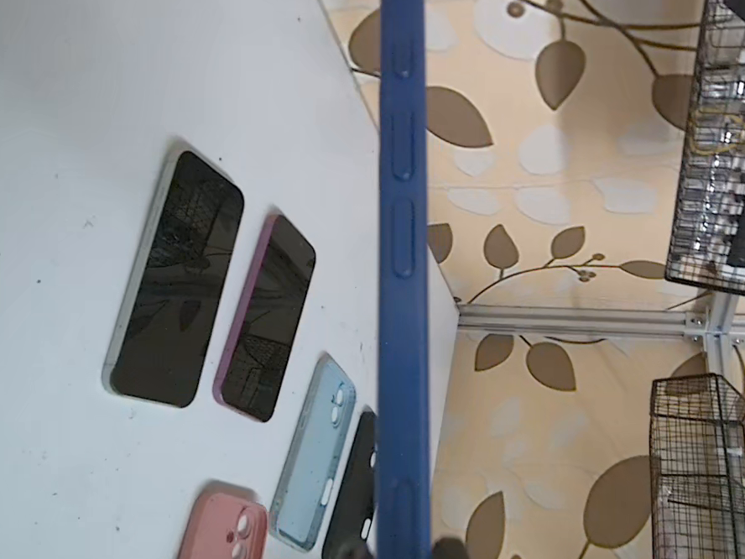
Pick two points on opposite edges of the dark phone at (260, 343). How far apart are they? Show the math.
Actual size ≈ 14.6 cm
Edge pixels: (240, 411), (295, 226)
Size in the image = √((295 − 240)² + (411 − 226)²) = 193 px
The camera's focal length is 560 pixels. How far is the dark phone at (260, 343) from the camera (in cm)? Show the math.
Distance = focal length × actual size / size in the image = 560 × 14.6 / 193 = 42.4 cm
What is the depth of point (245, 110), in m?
0.433
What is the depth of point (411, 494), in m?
0.078
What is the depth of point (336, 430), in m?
0.558
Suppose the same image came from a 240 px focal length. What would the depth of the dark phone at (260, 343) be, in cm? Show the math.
Distance = focal length × actual size / size in the image = 240 × 14.6 / 193 = 18.2 cm
